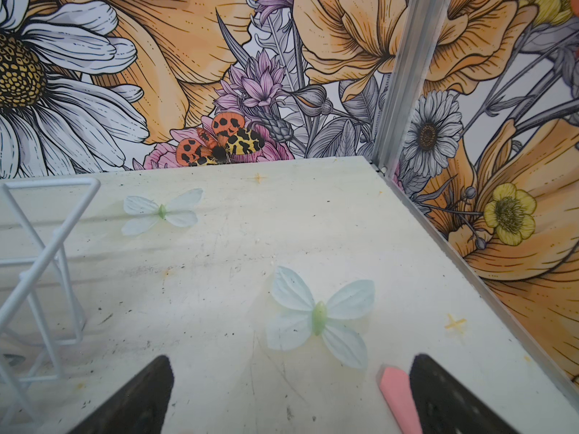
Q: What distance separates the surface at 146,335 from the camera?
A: 0.198 metres
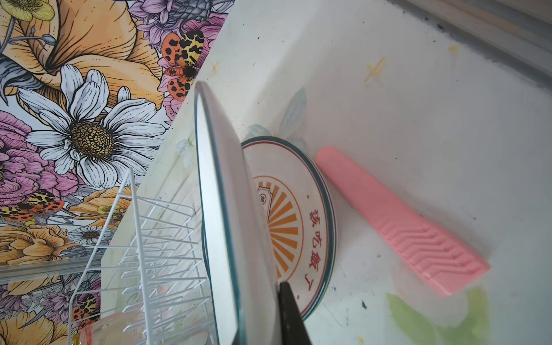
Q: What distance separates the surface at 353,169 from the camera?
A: 0.176 metres
